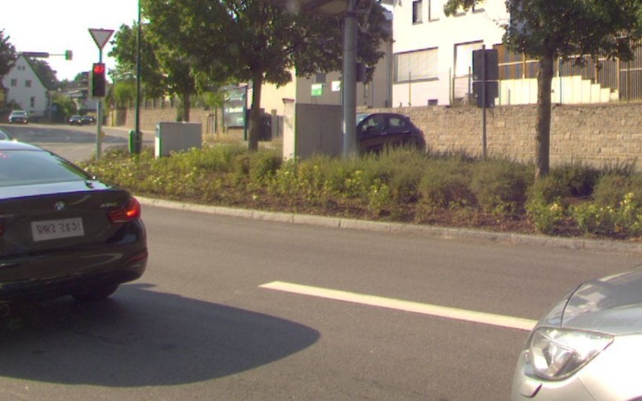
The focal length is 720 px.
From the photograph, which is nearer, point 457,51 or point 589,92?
point 589,92

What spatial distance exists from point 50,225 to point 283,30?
1319cm

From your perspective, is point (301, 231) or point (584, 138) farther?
point (584, 138)

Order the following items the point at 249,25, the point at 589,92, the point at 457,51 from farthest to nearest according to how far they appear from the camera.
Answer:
the point at 457,51
the point at 589,92
the point at 249,25

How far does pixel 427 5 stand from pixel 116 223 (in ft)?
123

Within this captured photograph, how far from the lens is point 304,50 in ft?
64.4

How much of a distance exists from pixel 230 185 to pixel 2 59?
162ft

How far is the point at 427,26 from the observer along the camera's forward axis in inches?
1611

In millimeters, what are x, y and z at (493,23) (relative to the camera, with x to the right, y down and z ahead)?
(8954, -8893, 36311)

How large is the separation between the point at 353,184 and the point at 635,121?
16160 millimetres

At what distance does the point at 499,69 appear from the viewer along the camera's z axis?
44.7ft

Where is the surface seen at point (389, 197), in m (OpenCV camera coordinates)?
(1.10, -0.04, 11.52)

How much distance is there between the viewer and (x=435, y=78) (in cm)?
4071

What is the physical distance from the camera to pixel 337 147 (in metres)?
16.3

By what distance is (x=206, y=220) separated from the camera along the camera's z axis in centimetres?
1217

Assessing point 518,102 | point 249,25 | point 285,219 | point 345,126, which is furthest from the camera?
point 518,102

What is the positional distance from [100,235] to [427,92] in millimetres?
36706

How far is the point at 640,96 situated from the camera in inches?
1022

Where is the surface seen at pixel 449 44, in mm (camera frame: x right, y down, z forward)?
(7159, -8382, 39342)

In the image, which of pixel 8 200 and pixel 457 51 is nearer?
pixel 8 200

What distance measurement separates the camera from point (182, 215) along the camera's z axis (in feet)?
42.5

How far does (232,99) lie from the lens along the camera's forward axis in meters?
52.1

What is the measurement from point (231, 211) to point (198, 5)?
5.95 metres
